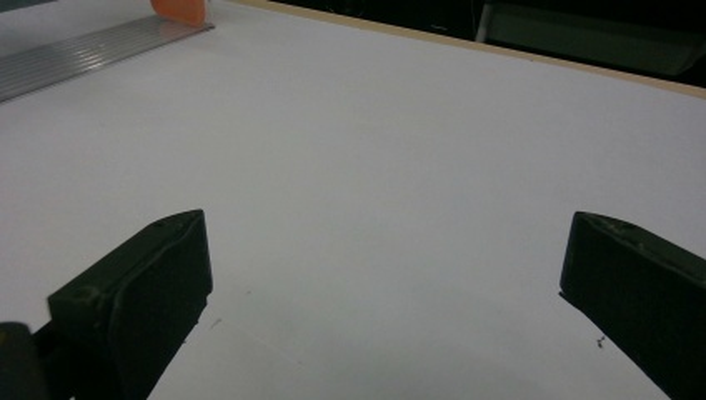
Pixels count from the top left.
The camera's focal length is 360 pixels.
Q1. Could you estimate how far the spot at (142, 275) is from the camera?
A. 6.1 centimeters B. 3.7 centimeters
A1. A.

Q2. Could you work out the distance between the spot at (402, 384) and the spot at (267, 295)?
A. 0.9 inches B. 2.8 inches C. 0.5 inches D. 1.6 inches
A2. B.

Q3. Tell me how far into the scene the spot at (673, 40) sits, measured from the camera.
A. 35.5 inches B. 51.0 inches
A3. B.

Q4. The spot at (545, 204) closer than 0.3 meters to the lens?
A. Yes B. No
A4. A.

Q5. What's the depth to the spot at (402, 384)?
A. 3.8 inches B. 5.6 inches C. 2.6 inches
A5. B.

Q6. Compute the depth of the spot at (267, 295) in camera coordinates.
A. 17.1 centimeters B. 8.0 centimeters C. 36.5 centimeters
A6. A.

